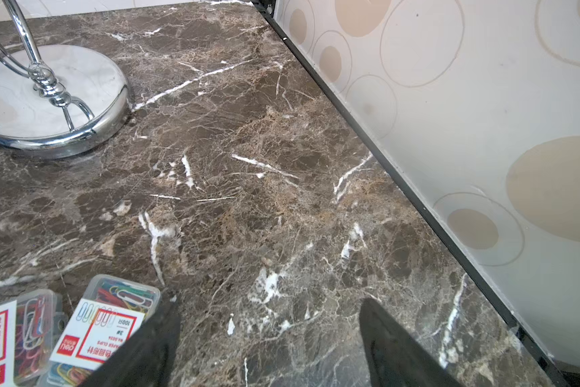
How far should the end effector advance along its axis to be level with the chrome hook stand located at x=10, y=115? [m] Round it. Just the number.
0.16

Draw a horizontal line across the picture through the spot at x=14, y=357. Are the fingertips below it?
no

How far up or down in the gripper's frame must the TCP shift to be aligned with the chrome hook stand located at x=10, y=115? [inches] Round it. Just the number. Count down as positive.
-2

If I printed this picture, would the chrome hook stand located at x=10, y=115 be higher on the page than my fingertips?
yes

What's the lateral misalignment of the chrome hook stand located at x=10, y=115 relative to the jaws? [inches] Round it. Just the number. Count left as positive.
10

